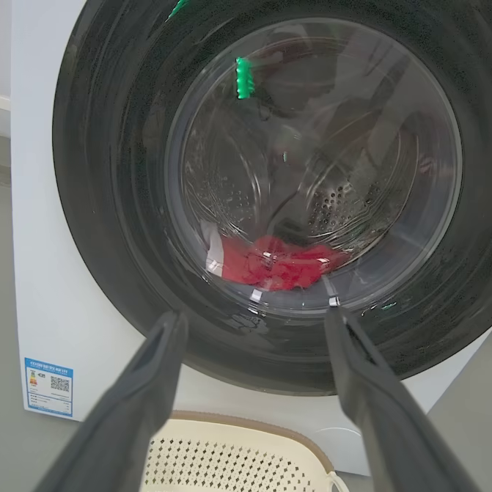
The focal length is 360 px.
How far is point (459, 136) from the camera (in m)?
0.309
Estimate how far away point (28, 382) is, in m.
0.480
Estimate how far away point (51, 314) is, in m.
0.419
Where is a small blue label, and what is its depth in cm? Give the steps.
Position in the image: (50, 378)
Endpoints: (25, 386), (72, 388)
Size in pixels = √((72 - 25)² + (388 - 386)²) = 47 px
Physical size ≈ 6.6 cm
Depth = focal length · physical size / size in pixels = 360 · 6.6 / 47 = 50.6 cm
